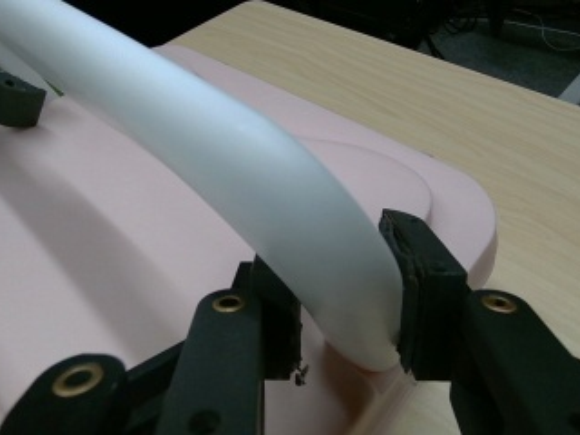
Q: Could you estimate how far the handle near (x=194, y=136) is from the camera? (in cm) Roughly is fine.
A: 6 cm from the camera.
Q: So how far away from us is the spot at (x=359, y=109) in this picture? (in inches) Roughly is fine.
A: I'd estimate 16 in.
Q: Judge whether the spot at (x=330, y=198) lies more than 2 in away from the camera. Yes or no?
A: yes
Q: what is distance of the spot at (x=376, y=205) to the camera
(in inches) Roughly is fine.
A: Estimated at 6 in.
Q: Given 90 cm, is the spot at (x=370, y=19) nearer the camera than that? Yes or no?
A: no
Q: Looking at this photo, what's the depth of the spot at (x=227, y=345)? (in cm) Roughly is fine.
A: 6 cm.
